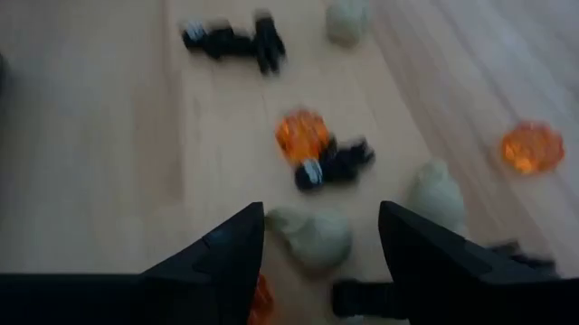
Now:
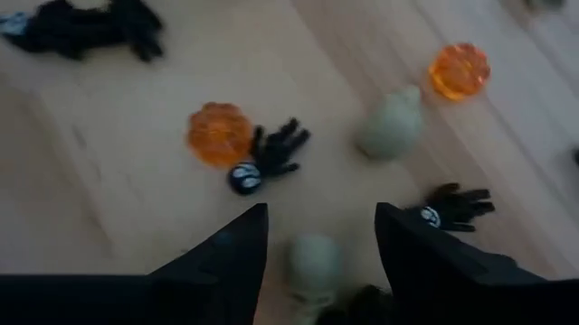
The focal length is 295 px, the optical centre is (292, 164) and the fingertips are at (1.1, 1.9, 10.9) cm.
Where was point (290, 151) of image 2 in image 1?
[354, 164]
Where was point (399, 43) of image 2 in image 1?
[475, 115]
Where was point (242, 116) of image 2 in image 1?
[322, 121]
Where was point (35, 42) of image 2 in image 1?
[197, 45]
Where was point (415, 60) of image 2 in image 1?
[488, 132]
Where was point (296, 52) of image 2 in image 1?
[382, 99]
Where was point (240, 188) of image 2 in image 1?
[302, 183]
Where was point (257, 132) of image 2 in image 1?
[330, 141]
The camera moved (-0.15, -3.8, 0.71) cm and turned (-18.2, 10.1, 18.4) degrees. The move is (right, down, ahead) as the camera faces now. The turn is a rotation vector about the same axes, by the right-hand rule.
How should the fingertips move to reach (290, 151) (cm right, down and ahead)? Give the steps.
Same point in image 1: (354, 164)
Lens distortion: small
Without the rotation = (354, 164) rotated by (18.2, -10.1, -18.4) degrees = (285, 57)
Parallax in y = 57 - 151 = -94 px
Pixels from centre = 57 - 164 = -107 px
Depth = (focal length * move down - pixels from centre * move ahead) / parallax = (295 * (-3.8) - (-107) * 0.71) / (-94) = (-1121 - (-75.97)) / (-94) = -1045.03 / (-94) = 11.1 cm
Right of the camera = (x - centre x) * depth / focal length = (290 - 292) * 11.1 / 295 = -0.1 cm
Down from the camera = (y - centre y) * depth / focal length = (151 - 164) * 11.1 / 295 = -0.5 cm
Offset = (right, down, depth) - fingertips = (-0.1, -0.5, 11.1) - (1.1, 1.9, 10.9) = (-1.2, -2.4, 0.2) cm
Would closing now pinch that exact spot? no
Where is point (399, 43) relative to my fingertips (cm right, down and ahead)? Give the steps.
Same point in image 1: (475, 115)
Lens distortion: small
Without the rotation = (475, 115) rotated by (18.2, -10.1, -18.4) degrees = (389, -33)
Parallax in y = -33 - 43 = -76 px
Pixels from centre = -33 - 164 = -197 px
Depth = (focal length * move down - pixels from centre * move ahead) / parallax = (295 * (-3.8) - (-197) * 0.71) / (-76) = (-1121 - (-139.87)) / (-76) = -981.13 / (-76) = 12.9 cm
Right of the camera = (x - centre x) * depth / focal length = (399 - 292) * 12.9 / 295 = 4.7 cm
Down from the camera = (y - centre y) * depth / focal length = (43 - 164) * 12.9 / 295 = -5.3 cm
Offset = (right, down, depth) - fingertips = (4.7, -5.3, 12.9) - (1.1, 1.9, 10.9) = (3.6, -7.2, 2.0) cm
Would closing now pinch that exact spot? no
